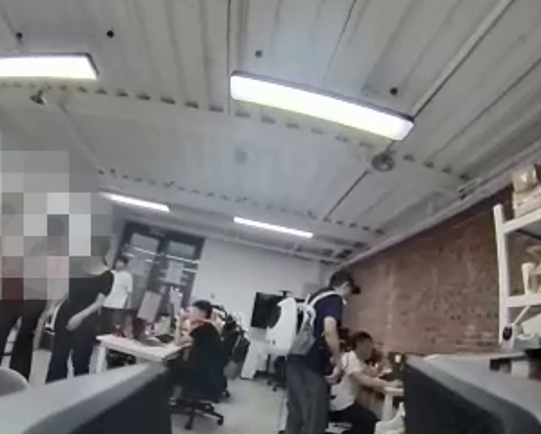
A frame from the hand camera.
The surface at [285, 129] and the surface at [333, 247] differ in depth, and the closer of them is the surface at [285, 129].
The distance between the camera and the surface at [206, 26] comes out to 1.66 meters.
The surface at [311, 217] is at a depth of 4.40 meters.
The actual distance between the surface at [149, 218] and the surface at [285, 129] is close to 3.34 meters.
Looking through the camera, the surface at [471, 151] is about 2.19 meters away.
